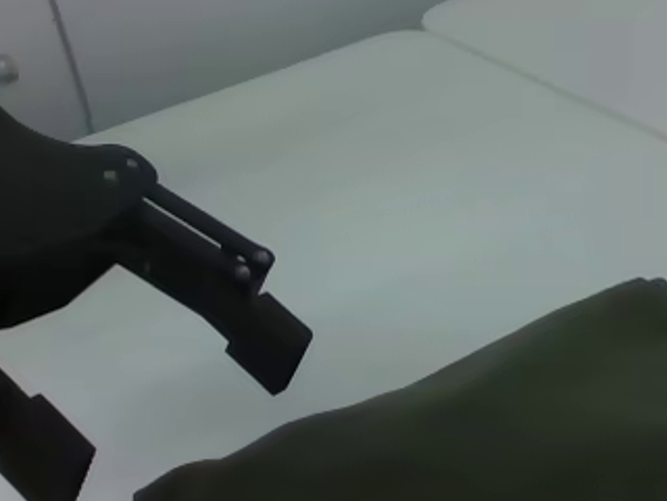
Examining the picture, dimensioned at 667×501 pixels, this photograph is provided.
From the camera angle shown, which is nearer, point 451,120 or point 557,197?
point 557,197

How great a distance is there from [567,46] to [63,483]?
0.503 m

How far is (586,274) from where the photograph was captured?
0.517 metres

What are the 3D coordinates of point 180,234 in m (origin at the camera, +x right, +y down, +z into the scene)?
(-0.042, -0.004, 0.349)

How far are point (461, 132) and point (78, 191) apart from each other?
0.362 m

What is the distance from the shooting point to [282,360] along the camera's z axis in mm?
370

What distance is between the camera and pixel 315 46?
2.840 feet

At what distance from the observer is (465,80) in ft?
2.359

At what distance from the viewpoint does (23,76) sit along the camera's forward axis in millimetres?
807

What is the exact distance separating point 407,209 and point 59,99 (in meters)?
0.320

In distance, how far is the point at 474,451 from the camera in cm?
42.1

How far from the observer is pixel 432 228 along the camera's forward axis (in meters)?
0.576

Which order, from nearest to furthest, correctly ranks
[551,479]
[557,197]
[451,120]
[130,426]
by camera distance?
[551,479] → [130,426] → [557,197] → [451,120]

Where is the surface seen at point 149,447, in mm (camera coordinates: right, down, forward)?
(-69, 74, 472)

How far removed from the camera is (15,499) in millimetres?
460

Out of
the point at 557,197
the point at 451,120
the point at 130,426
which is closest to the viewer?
the point at 130,426

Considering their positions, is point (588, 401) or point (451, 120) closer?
point (588, 401)

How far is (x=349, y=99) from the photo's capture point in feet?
2.388

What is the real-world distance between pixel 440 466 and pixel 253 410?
92 millimetres

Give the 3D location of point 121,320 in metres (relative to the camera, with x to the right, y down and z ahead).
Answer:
(-0.093, 0.031, 0.556)

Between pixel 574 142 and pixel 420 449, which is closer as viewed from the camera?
pixel 420 449

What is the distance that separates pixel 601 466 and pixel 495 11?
1.509 feet

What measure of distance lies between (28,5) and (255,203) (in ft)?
0.823
